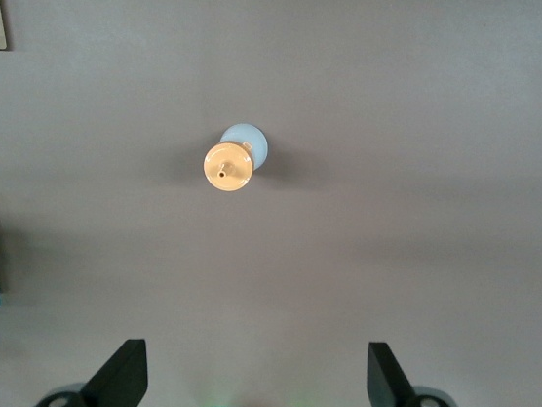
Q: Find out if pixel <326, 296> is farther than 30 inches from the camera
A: no
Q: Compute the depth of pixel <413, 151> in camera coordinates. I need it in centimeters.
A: 55.6 centimeters
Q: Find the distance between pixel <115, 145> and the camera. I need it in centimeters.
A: 57.2 centimeters
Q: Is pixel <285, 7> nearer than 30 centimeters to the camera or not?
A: no
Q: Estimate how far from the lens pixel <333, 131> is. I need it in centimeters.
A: 55.3 centimeters
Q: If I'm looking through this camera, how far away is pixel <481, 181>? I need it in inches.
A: 22.2 inches
